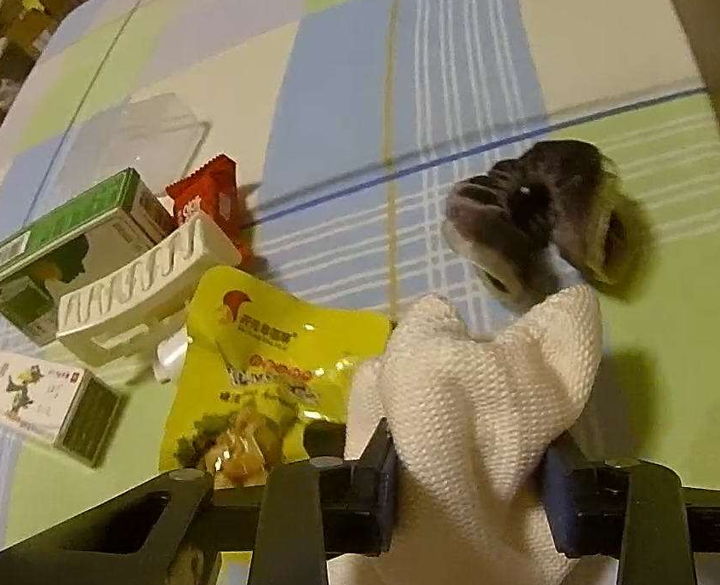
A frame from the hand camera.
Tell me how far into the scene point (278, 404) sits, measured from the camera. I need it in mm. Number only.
223

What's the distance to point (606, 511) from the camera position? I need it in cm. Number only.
9.3

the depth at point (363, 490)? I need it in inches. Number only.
4.0

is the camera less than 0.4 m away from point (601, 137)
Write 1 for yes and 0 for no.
1

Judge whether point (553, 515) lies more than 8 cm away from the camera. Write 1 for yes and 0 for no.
1

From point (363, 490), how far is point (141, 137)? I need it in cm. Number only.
36.7

